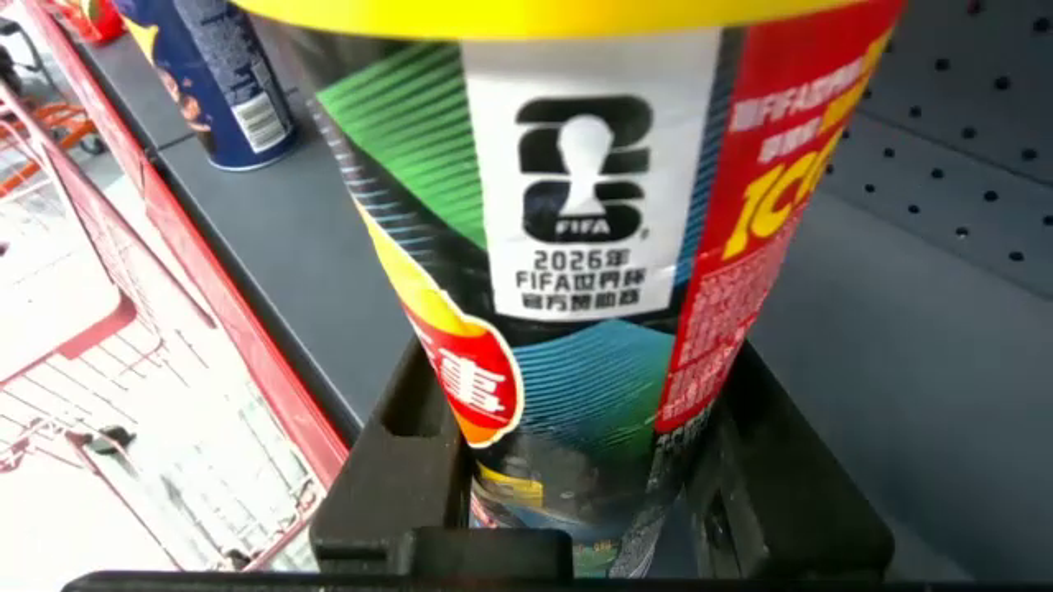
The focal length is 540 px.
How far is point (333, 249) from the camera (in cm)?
32.1
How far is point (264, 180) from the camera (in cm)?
36.5
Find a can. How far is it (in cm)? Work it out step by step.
Location: (194, 35)
Edges: (171, 95), (259, 41)
Size in the image = √((259 - 171)² + (95 - 41)²) = 103 px
Physical size ≈ 6.3 cm
Distance = focal length · physical size / size in the image = 540 · 6.3 / 103 = 33.0 cm
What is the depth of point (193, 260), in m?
0.344
